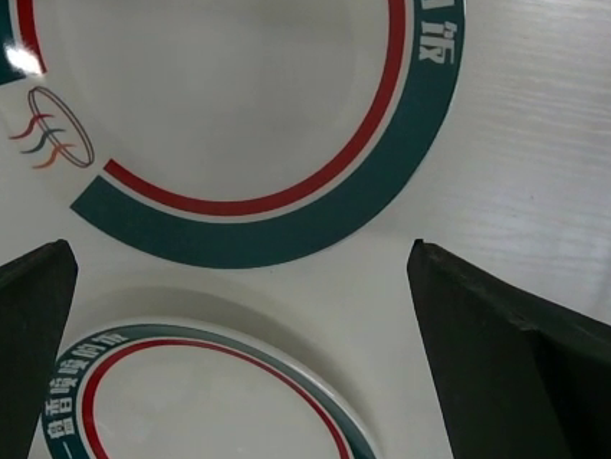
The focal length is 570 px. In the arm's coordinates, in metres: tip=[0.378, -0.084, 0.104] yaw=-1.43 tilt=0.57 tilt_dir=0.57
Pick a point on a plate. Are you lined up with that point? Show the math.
Plate: at (212, 25)
Where the gripper would land: (303, 151)
Error right in the image ≈ -0.037 m
Error up in the image ≈ 0.051 m
Image right, in the arm's axes = (cos(yaw), sin(yaw)) = (cos(-1.43), sin(-1.43)) = (0.140, -0.990)
Image up, in the arm's axes = (-sin(yaw), cos(yaw)) = (0.990, 0.140)
Move = error right × image right + error up × image up = -0.037 × (0.140, -0.990) + 0.051 × (0.990, 0.140) = (0.045, 0.044) m
New position = tip + move = (0.378, -0.084) + (0.045, 0.044) = (0.423, -0.040) m
Length of the move = √(0.045² + 0.044²) = 0.063 m
Lined up (within 0.02 m)? 0.063 ≥ 0.02, so no
